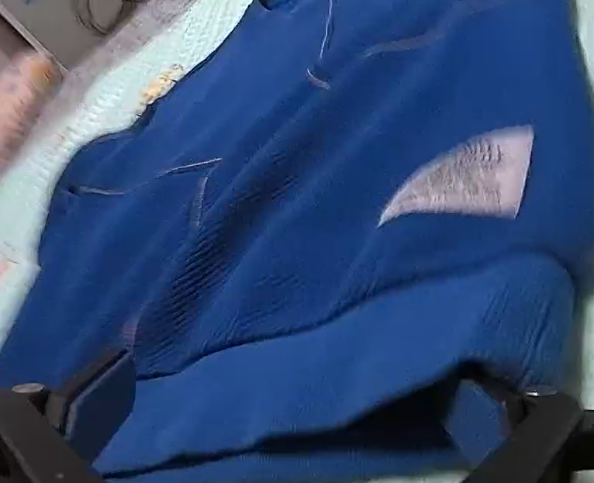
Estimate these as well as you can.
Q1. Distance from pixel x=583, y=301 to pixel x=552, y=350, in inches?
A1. 1.6 inches.

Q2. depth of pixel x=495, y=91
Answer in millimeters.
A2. 248 millimeters.

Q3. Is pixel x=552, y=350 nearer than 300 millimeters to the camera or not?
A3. Yes.

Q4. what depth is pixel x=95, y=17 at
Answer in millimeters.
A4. 2655 millimeters.

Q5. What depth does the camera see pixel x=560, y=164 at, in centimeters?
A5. 19.6 centimeters.

